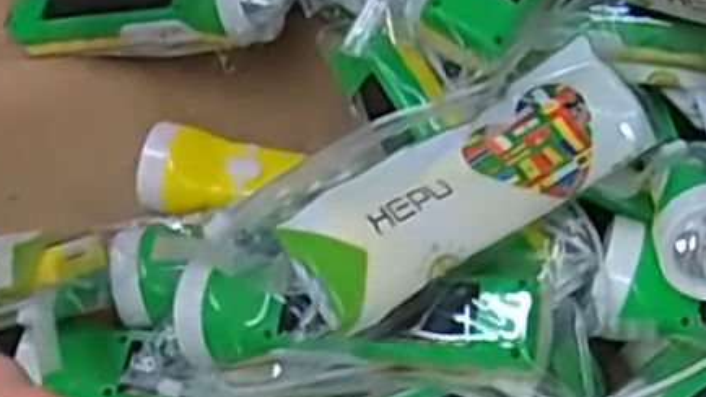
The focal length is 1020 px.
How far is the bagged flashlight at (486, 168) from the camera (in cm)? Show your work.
Edges: (312, 282), (625, 83)
Actual size: about 16.1 cm
Apparent size = sqrt((625 - 312)^2 + (282 - 83)^2) = 371 px
Depth = focal length * actual size / apparent size = 1020 * 16.1 / 371 = 44.3 cm
